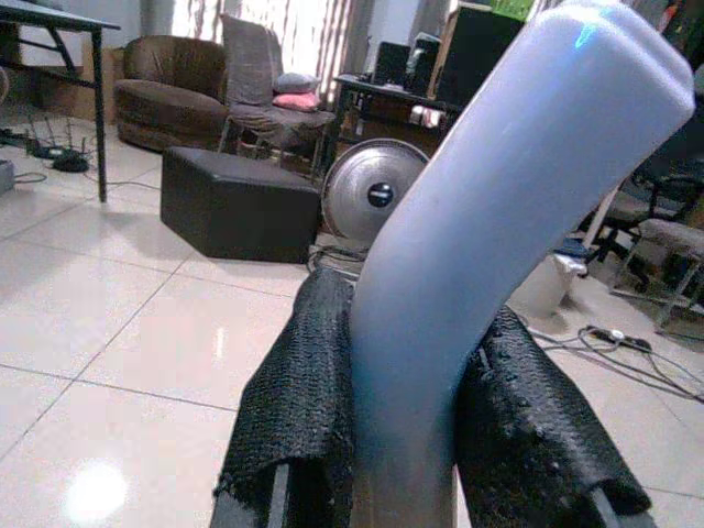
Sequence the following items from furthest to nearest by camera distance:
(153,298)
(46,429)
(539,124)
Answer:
(153,298), (46,429), (539,124)

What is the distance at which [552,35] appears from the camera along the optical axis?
59 millimetres

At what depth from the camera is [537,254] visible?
6.5 centimetres

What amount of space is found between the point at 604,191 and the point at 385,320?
0.122 ft

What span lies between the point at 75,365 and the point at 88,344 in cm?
7.0

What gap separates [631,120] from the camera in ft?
0.195

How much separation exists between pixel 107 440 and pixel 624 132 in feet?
3.028

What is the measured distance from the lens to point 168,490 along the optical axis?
727mm

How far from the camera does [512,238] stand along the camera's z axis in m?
0.063

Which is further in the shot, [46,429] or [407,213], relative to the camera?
[46,429]

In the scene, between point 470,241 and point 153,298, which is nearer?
point 470,241

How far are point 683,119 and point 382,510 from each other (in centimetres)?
7.7

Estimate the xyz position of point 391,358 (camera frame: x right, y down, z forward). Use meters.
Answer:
(0.006, 0.015, 0.069)

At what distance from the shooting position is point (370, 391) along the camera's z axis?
0.070 meters

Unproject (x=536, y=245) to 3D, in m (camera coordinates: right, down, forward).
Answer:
(0.026, -0.002, 0.064)

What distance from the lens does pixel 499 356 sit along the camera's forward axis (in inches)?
2.61

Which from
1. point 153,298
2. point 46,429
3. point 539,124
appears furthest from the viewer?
point 153,298

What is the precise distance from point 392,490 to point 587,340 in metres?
1.627

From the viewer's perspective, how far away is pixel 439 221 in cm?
6.5

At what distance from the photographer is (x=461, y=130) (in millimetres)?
64

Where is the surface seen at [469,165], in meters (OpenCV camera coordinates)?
(0.017, -0.014, 0.063)
